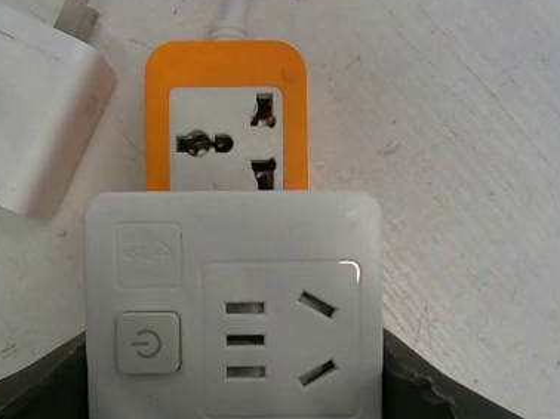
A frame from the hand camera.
When the orange power strip located at (228,132) and the white cube adapter located at (236,280) are compared by distance to the fingertips, the closer is the white cube adapter.
